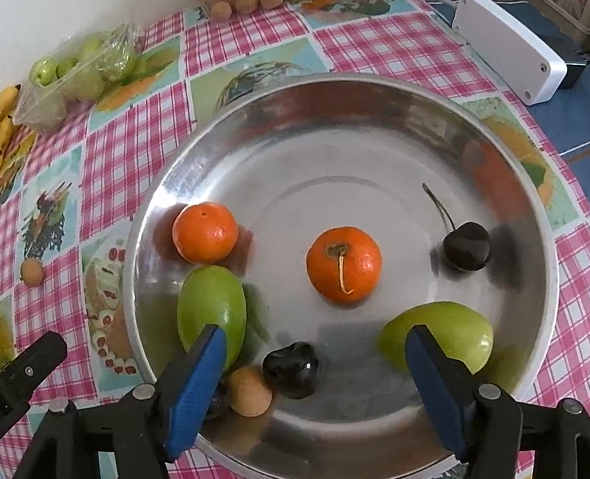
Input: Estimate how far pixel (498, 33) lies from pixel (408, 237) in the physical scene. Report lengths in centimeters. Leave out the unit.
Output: 19.5
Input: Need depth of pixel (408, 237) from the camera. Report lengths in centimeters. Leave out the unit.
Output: 16.6
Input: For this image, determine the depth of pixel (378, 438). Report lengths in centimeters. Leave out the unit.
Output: 12.7
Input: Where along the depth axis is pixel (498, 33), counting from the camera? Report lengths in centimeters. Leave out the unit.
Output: 17.0
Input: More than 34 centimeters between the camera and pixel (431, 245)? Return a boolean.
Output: False
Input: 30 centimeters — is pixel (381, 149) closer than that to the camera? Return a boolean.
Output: True
